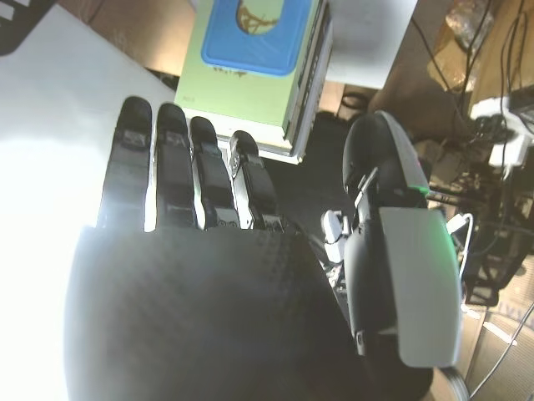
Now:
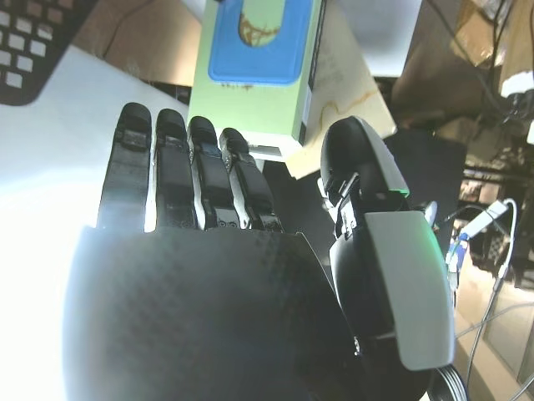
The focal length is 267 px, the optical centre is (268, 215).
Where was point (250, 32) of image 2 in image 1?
[248, 20]
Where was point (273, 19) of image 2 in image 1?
[272, 10]
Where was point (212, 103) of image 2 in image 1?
[202, 86]
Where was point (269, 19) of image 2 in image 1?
[268, 10]
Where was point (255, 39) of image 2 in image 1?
[252, 27]
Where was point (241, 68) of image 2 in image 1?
[236, 54]
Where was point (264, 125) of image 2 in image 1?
[254, 113]
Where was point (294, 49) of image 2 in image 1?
[291, 42]
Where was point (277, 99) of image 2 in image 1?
[269, 89]
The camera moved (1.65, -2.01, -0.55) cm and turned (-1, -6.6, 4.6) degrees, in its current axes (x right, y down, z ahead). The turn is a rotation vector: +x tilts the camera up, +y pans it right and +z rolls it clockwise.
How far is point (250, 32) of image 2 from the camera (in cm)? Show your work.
Same point in image 1: (248, 20)
Lens distortion: too large to triangulate
Estimated depth ≈ 35.3 cm
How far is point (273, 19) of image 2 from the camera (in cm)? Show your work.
Same point in image 1: (272, 10)
Lens distortion: too large to triangulate
Estimated depth ≈ 34.3 cm
